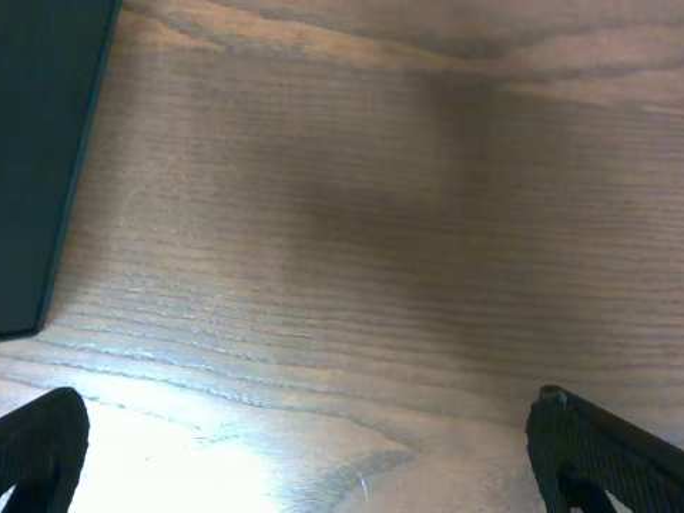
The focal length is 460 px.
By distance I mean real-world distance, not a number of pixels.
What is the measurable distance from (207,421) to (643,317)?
0.214 meters

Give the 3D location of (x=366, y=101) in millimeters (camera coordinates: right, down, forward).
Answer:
(12, -76, 229)

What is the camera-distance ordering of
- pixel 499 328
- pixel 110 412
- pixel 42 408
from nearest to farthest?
pixel 42 408, pixel 110 412, pixel 499 328

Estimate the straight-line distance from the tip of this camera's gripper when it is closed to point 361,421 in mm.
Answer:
127

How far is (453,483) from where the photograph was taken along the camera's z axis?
0.216 metres

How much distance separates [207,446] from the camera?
0.203 metres

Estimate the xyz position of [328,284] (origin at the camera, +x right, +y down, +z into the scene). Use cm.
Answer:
(-0.7, 1.3, 21.8)

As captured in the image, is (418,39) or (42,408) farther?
(418,39)

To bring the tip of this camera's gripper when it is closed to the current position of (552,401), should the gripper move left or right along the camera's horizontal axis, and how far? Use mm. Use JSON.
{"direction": "right", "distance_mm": 48}

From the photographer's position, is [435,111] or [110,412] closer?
[110,412]

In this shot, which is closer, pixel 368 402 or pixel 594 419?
pixel 594 419

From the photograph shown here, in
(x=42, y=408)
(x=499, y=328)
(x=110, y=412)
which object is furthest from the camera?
(x=499, y=328)

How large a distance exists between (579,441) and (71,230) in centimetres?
21.0

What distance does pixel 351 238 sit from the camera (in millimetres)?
221

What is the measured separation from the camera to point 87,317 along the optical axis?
200mm

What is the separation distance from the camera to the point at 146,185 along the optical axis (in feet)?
0.688

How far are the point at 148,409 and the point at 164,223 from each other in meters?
0.085

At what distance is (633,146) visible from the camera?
9.70 inches

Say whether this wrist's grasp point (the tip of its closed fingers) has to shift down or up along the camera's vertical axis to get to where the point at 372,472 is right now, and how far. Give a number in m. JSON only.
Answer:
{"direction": "down", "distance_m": 0.064}

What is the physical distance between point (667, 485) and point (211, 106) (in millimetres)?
212

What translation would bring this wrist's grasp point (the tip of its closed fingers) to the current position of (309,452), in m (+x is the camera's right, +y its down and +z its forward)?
(-0.006, 0.054, 0.114)

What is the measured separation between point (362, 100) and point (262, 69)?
5.1 centimetres

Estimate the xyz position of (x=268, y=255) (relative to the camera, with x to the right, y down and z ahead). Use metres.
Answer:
(-0.035, 0.000, 0.215)

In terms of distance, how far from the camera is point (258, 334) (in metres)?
0.211

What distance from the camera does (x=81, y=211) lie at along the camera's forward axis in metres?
0.204

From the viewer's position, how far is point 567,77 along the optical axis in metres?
0.245

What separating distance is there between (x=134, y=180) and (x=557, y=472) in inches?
7.79
